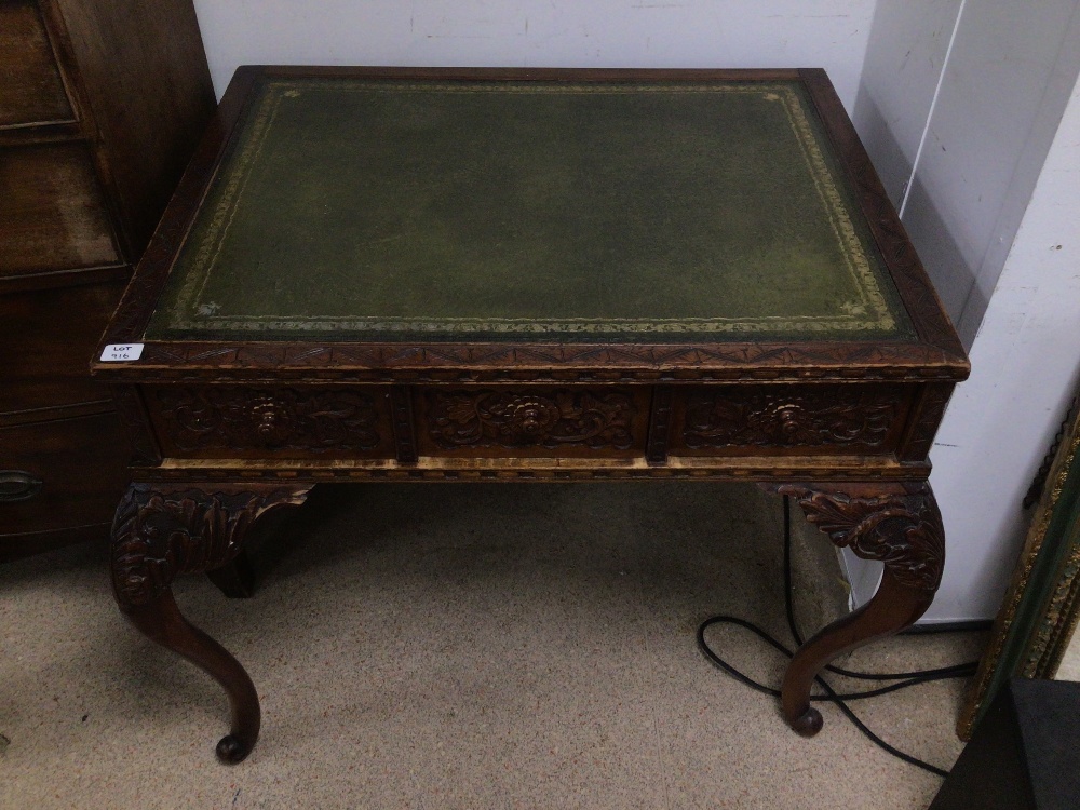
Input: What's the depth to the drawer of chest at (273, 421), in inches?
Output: 75.8 in.
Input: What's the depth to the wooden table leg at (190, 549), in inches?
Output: 78.7 in.
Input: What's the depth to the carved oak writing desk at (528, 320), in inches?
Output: 75.4 in.
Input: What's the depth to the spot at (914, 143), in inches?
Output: 91.1 in.
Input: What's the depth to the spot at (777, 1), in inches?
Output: 96.2 in.
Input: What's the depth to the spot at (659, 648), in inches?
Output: 99.8 in.
